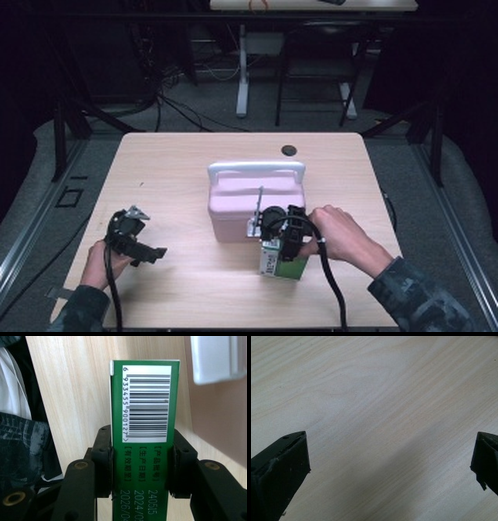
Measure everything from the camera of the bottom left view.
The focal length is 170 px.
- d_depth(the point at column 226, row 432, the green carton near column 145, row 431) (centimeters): 7
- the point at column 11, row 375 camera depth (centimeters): 27
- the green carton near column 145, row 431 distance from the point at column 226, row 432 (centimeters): 11
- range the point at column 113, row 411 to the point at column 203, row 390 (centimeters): 14
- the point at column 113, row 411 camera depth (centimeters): 8
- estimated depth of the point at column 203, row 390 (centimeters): 18
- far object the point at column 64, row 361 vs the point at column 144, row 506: point at column 64, row 361
